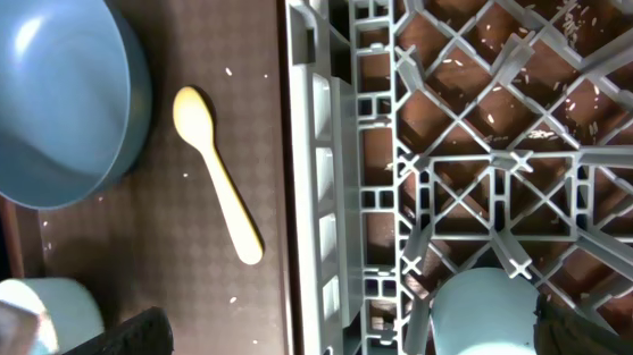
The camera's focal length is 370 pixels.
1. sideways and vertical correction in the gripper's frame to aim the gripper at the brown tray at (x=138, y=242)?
To center the brown tray at (x=138, y=242) on the tool axis, the gripper moves 198 mm to the left and 107 mm down.
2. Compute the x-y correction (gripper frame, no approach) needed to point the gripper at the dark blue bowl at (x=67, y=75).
To center the dark blue bowl at (x=67, y=75) on the tool axis, the gripper moves 262 mm to the left and 38 mm up.
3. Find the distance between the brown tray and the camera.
Measured from the camera, the brown tray is 348 mm away.
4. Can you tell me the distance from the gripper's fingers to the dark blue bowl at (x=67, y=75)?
Measured at the fingertips, my distance to the dark blue bowl is 390 mm.
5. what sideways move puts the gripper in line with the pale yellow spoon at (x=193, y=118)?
The left-right offset of the pale yellow spoon with respect to the end effector is 130 mm to the left.
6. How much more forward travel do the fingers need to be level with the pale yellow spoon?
Along where the gripper points, the separation between its tips and the pale yellow spoon is 239 mm.
